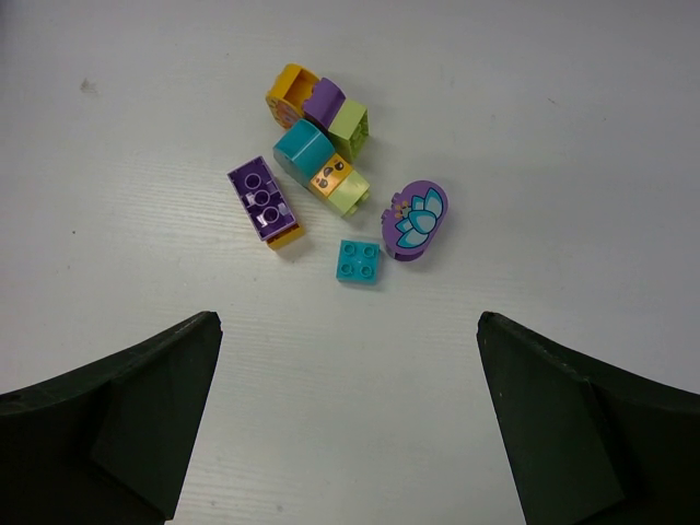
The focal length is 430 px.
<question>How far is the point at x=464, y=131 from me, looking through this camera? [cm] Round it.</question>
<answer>Approximately 38cm.</answer>
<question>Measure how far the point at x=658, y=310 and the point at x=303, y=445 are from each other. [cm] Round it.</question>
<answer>Approximately 30cm.</answer>
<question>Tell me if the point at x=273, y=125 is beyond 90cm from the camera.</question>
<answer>No</answer>
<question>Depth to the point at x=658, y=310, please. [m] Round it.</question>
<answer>Approximately 0.34m.</answer>
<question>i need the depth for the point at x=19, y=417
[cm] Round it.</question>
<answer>About 6cm from the camera.</answer>
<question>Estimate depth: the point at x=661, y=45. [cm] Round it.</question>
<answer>About 38cm from the camera.</answer>
